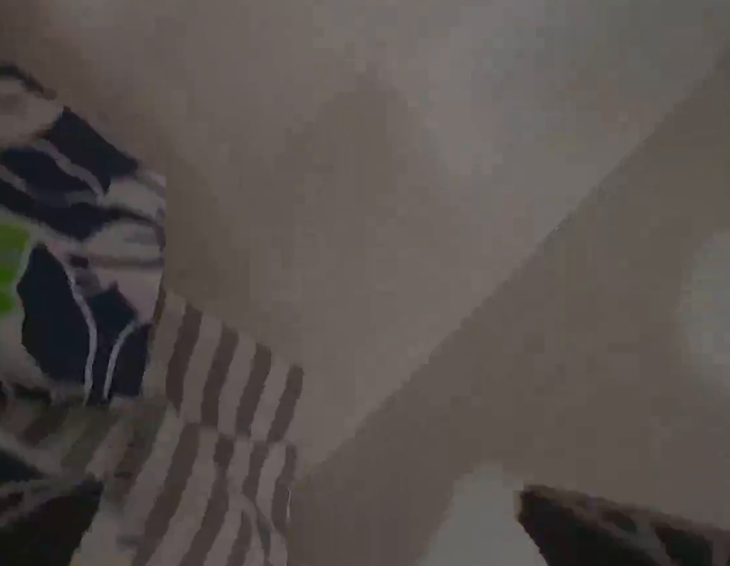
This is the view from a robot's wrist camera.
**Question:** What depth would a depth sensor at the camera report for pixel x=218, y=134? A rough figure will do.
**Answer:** ~548 millimetres

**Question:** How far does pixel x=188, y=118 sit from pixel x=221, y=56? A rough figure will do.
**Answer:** ~59 millimetres

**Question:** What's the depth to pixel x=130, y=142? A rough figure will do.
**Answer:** ~529 millimetres

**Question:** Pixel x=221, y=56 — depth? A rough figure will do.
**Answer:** ~524 millimetres

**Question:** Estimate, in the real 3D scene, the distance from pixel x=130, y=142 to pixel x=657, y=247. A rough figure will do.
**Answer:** ~460 millimetres

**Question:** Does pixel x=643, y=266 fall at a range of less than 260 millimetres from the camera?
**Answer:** nope

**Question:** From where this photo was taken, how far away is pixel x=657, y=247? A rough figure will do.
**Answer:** ~555 millimetres

